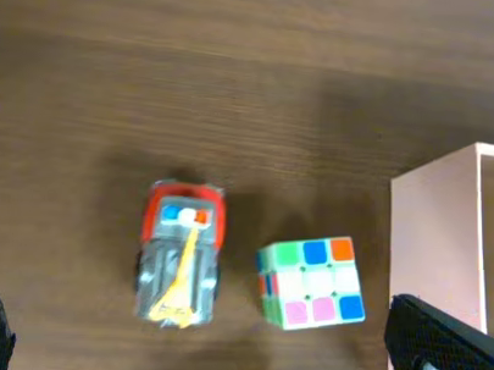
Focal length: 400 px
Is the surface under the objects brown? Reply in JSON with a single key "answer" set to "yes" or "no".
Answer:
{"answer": "yes"}
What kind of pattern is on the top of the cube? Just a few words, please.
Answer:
a grid of coloured squares
Quick one: lateral offset from the jaws to the small toy car located at 181,254?
Answer:
13 mm to the left.
How far should the hand move laterally to line up with the colour cube located at 310,281?
Answer:
72 mm to the right.
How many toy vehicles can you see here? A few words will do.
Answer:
just one
